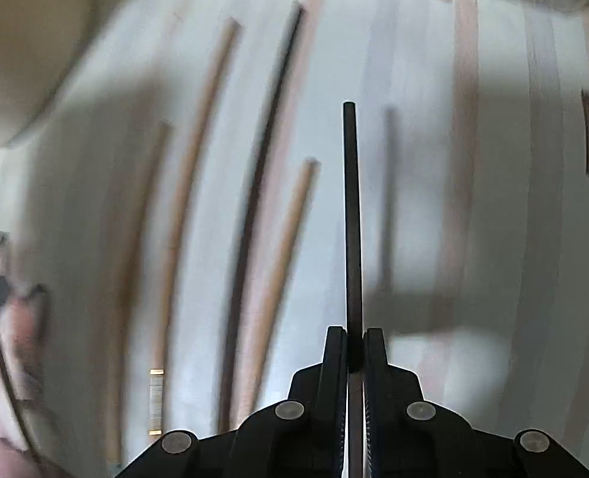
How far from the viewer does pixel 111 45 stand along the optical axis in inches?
7.31

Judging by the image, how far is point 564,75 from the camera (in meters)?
0.117

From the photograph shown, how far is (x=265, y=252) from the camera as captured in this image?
0.143 m

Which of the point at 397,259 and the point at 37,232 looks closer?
the point at 397,259

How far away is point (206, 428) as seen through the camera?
0.468ft

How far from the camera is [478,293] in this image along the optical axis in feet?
0.396

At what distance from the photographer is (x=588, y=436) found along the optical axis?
10.0 centimetres

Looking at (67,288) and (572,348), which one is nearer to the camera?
(572,348)

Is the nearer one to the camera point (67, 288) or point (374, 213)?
point (374, 213)

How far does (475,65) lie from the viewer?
5.06 inches

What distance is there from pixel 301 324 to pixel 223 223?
0.169 feet

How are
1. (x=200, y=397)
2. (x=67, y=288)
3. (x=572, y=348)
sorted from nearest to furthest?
(x=572, y=348) < (x=200, y=397) < (x=67, y=288)

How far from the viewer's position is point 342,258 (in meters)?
0.135

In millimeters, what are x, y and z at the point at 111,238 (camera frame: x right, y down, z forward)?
(-91, -1, 166)

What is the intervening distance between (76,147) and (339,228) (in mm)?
159

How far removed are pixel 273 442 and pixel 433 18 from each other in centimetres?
17.0

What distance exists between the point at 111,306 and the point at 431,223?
149 mm

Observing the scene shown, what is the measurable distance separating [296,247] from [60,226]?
14.0 cm

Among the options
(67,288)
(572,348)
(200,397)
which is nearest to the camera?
(572,348)

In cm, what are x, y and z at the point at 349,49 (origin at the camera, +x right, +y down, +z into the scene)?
(2.1, -8.3, 14.4)

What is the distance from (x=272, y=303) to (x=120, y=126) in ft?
0.405

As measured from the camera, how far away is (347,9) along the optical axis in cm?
14.7

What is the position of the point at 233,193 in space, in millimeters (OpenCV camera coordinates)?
(-25, -19, 150)
